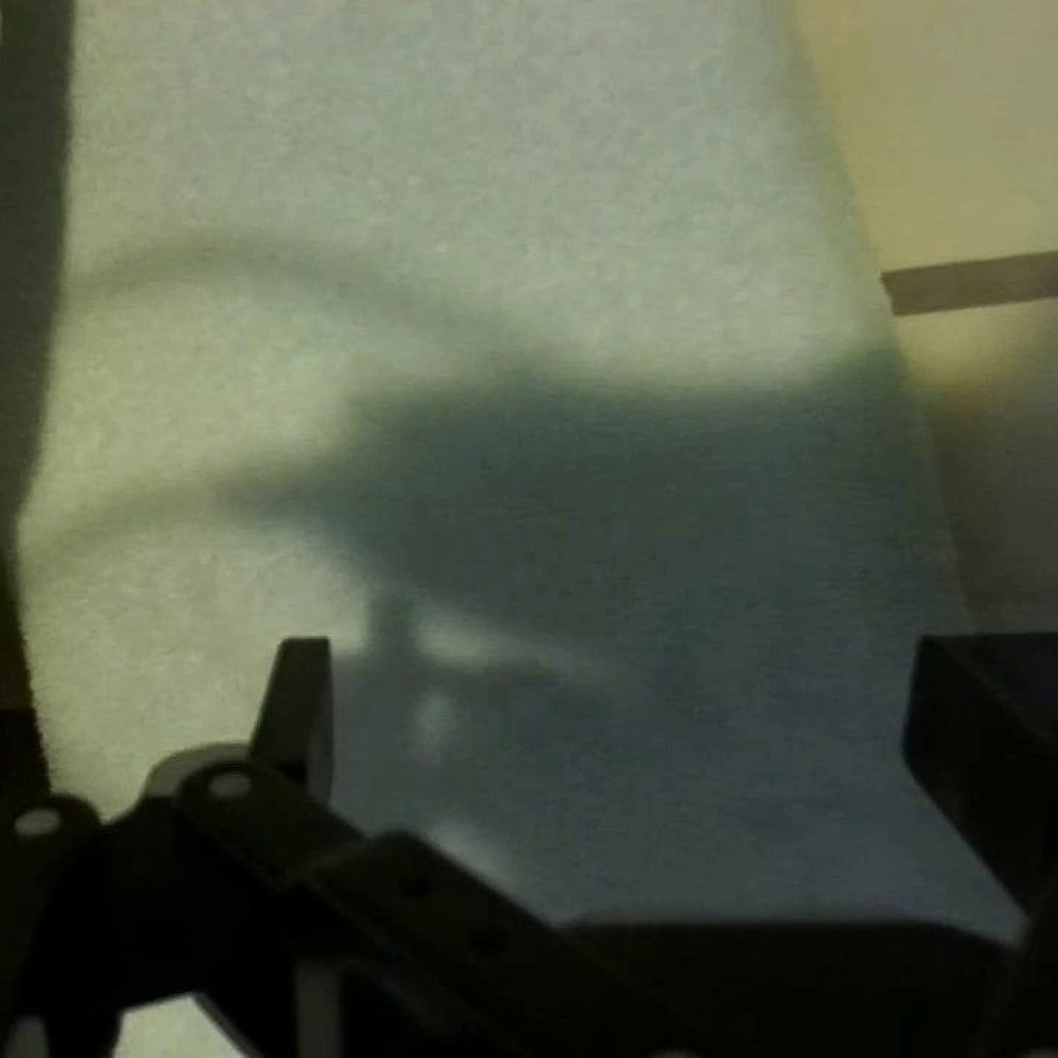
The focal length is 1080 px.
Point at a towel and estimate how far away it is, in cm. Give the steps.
Position in the image: (418, 162)
Edges: (6, 466), (930, 466)
Size in the image = 930 - 6 = 924 px
True size: about 20.2 cm
Distance = focal length * true size / size in the image = 1080 * 20.2 / 924 = 23.6 cm
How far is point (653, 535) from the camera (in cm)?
22.3
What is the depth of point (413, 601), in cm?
23.5
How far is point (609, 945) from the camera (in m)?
0.090
